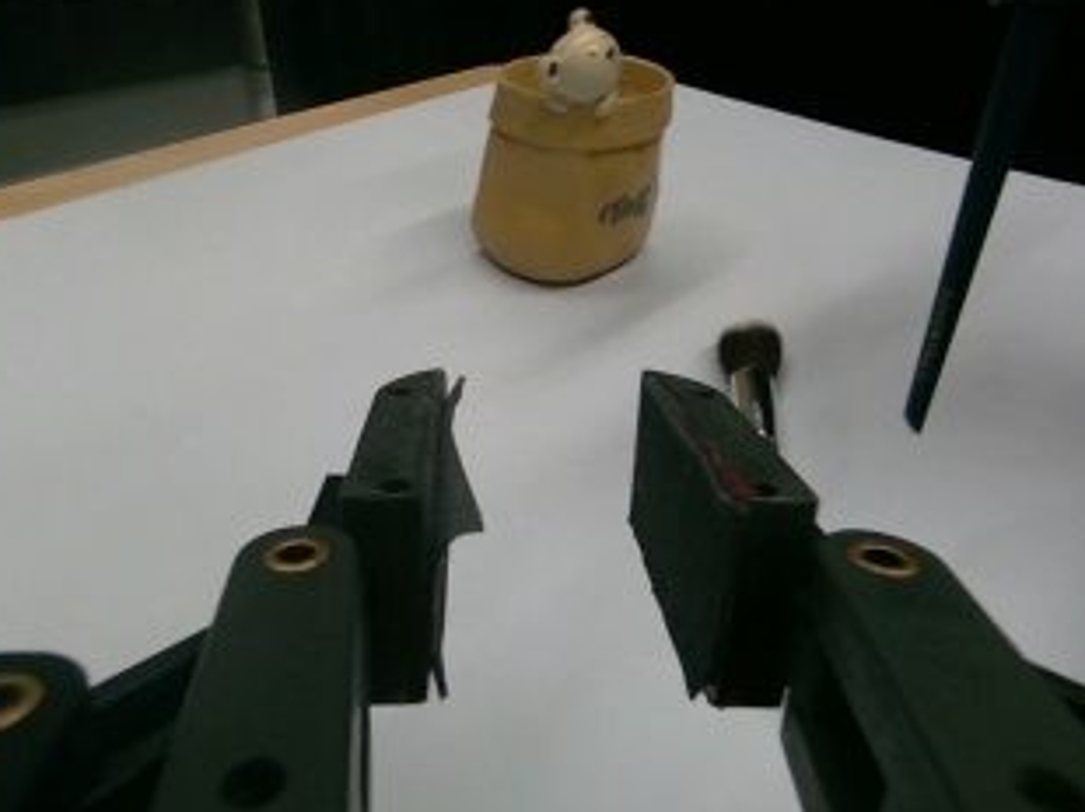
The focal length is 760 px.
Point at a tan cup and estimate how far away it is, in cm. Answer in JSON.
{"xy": [568, 173], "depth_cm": 30.0}
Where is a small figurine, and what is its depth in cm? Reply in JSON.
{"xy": [579, 68], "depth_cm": 27.0}
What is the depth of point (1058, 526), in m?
0.227
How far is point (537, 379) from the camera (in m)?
0.280
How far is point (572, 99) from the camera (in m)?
0.280
